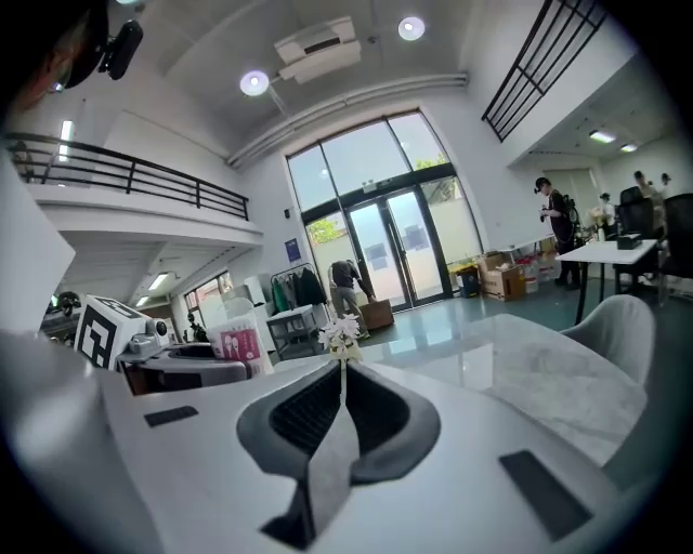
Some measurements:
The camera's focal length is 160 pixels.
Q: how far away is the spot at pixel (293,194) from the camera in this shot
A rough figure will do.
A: Approximately 3.3 metres.
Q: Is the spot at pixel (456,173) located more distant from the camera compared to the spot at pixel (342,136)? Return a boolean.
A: False
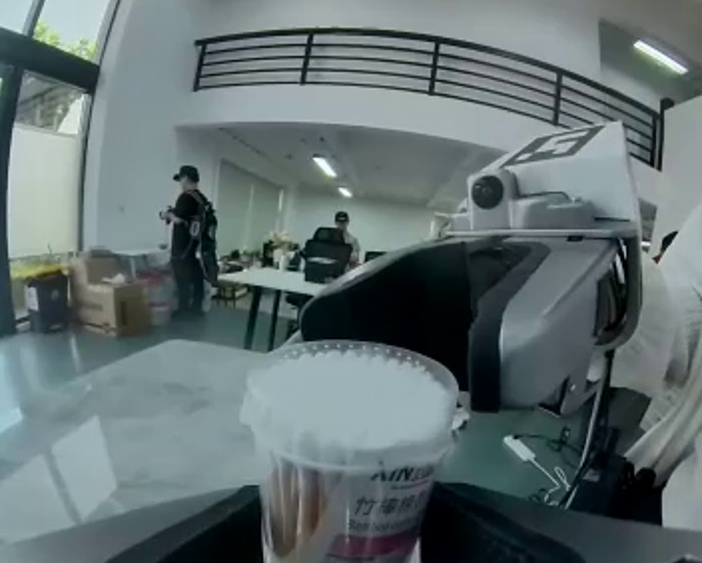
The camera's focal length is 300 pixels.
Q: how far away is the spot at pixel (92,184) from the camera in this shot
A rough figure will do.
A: Approximately 2.6 metres.
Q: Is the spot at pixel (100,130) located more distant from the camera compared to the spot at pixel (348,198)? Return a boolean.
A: False
